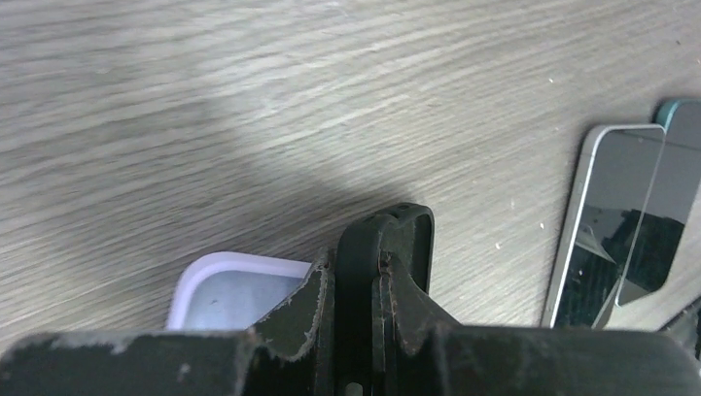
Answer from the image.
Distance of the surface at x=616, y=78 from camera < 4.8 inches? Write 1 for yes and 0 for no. 0
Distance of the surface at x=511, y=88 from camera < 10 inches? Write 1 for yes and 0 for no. 1
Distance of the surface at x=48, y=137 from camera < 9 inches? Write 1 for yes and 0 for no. 1
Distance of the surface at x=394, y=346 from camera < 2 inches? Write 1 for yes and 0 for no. 0
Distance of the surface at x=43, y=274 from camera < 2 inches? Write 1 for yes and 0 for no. 0
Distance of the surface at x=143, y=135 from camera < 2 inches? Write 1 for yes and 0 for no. 0
